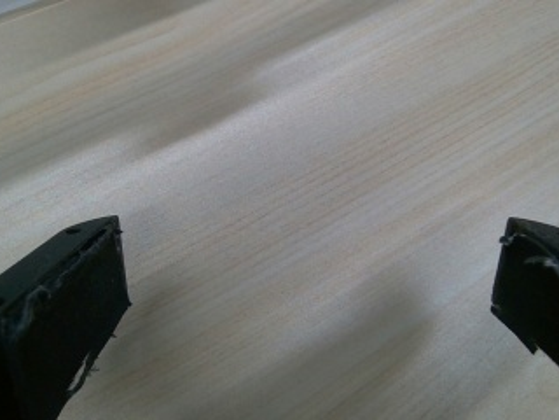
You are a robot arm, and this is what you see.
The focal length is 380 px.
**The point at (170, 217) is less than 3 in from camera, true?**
no

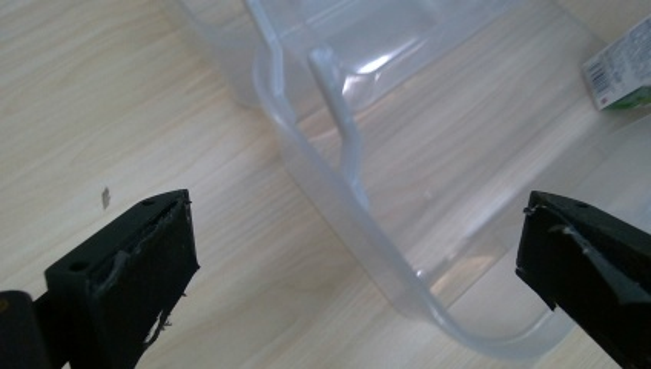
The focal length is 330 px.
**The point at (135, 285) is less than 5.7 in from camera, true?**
yes

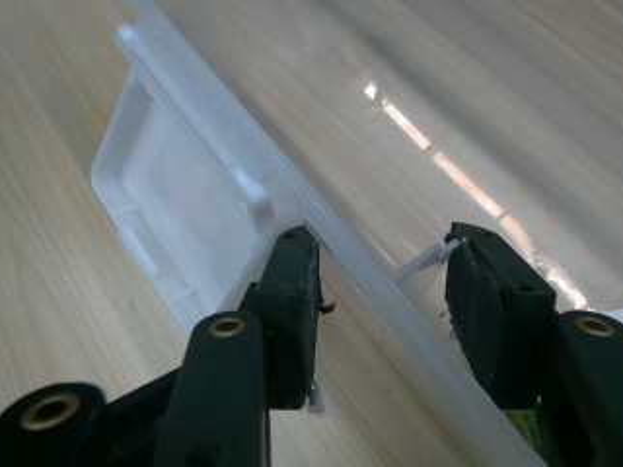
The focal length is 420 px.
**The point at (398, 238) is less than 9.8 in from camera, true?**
yes

